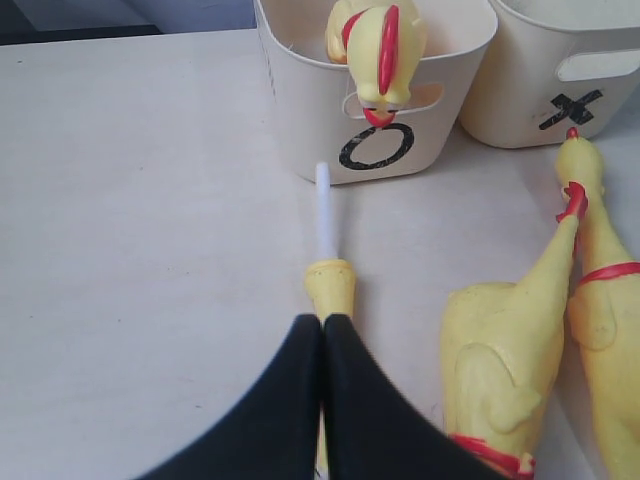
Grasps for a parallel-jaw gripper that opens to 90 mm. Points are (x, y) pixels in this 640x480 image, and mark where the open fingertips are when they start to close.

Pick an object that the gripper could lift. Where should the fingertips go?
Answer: [[290, 294], [366, 304]]

